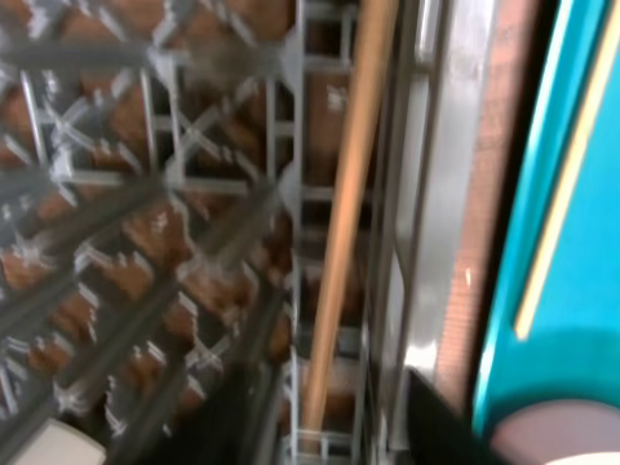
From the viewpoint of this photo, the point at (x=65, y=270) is 0.211 m away.
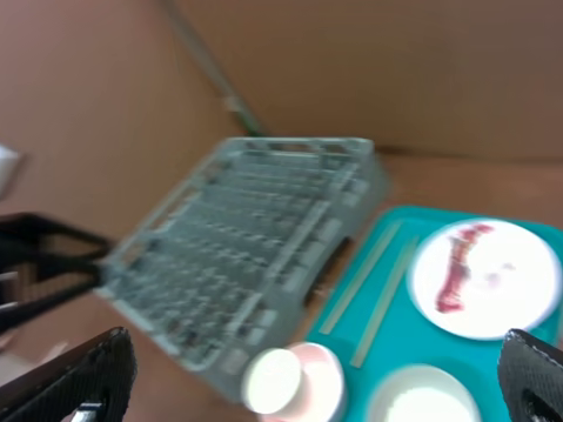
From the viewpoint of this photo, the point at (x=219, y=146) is 1.056 m away.
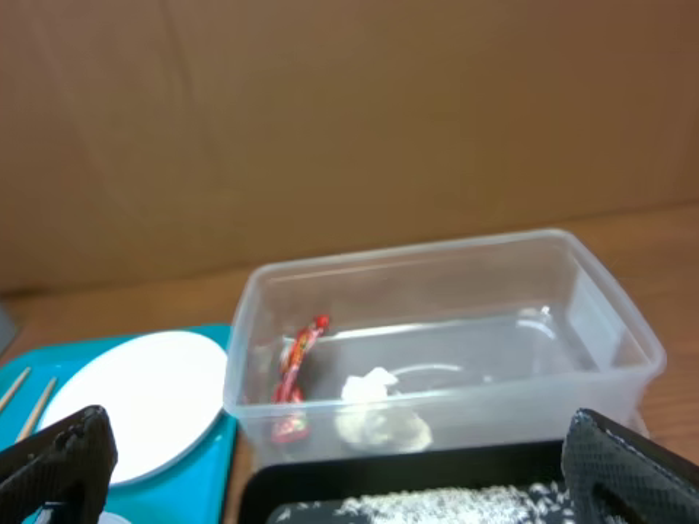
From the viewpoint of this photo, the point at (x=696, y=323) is 0.475 m away.
